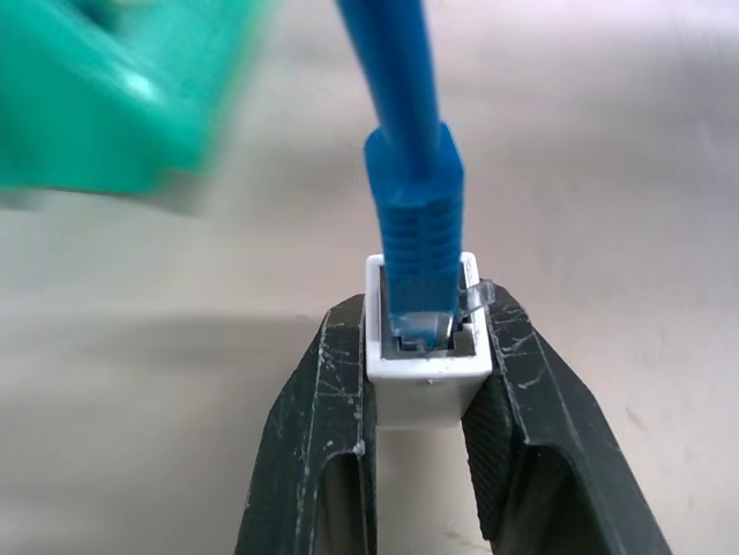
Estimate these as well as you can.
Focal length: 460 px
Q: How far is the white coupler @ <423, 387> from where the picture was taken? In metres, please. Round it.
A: roughly 0.07m
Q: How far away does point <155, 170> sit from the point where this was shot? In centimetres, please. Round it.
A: roughly 12cm
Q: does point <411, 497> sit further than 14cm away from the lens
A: no
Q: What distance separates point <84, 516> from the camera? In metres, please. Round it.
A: roughly 0.09m
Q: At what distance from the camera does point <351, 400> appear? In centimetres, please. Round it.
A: roughly 6cm
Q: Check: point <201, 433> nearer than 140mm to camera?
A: yes
